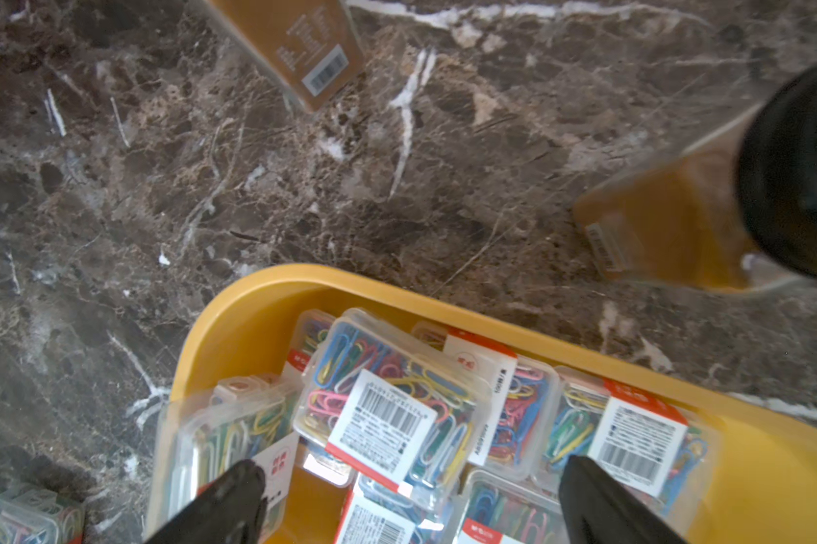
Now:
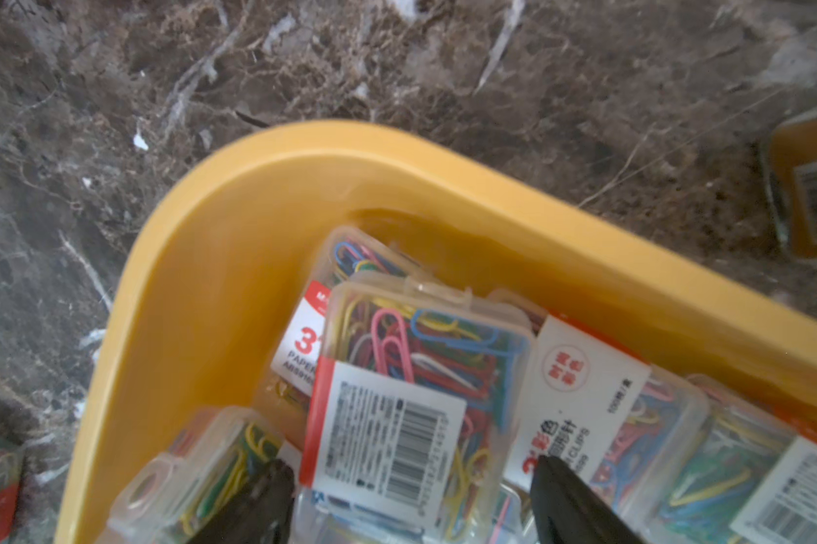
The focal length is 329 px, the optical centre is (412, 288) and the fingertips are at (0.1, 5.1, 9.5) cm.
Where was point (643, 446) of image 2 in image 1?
[527, 414]
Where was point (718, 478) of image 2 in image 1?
[576, 434]
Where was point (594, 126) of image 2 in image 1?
[468, 211]
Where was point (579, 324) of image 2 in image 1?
[468, 337]
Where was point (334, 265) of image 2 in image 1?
[304, 335]
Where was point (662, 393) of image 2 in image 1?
[532, 375]
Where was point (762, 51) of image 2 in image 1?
[562, 153]
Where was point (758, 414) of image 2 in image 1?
[585, 385]
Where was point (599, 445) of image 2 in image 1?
[493, 416]
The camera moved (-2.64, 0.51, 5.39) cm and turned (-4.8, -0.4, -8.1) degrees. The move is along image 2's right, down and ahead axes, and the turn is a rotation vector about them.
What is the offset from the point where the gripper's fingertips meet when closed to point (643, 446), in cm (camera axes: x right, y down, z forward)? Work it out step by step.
In image 1: (527, 414)
Lens distortion: small
Without the rotation = (527, 414) rotated by (4.8, 0.4, 8.1) degrees = (510, 398)
Disparity in x = 510 - 643 = -133 px
Pixels from centre = 510 - 412 = 98 px
Depth = (focal length * move right - pixels from centre * move ahead) / disparity = (329 * (-2.64) - 98 * 5.39) / (-133) = (-868.56 - 528.22) / (-133) = -1396.78 / (-133) = 10.5 cm
Right of the camera ~ 7.4 cm
Down from the camera ~ 4.7 cm
Offset = (right, down, depth) - fingertips = (7.4, 4.7, 10.5) - (0.1, 5.1, 9.5) = (7.3, -0.4, 1.0) cm
If I closed now, would that point be between the fingertips? no
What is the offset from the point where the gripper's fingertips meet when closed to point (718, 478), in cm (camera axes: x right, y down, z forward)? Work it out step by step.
In image 1: (576, 434)
Lens distortion: small
Without the rotation = (576, 434) rotated by (4.8, 0.4, 8.1) degrees = (553, 423)
Disparity in x = 553 - 718 = -165 px
Pixels from centre = 553 - 412 = 141 px
Depth = (focal length * move right - pixels from centre * move ahead) / disparity = (329 * (-2.64) - 141 * 5.39) / (-165) = (-868.56 - 759.99) / (-165) = -1628.55 / (-165) = 9.9 cm
Right of the camera ~ 9.2 cm
Down from the camera ~ 5.4 cm
Offset = (right, down, depth) - fingertips = (9.2, 5.4, 9.9) - (0.1, 5.1, 9.5) = (9.1, 0.3, 0.4) cm
If I closed now, would that point be between the fingertips? no
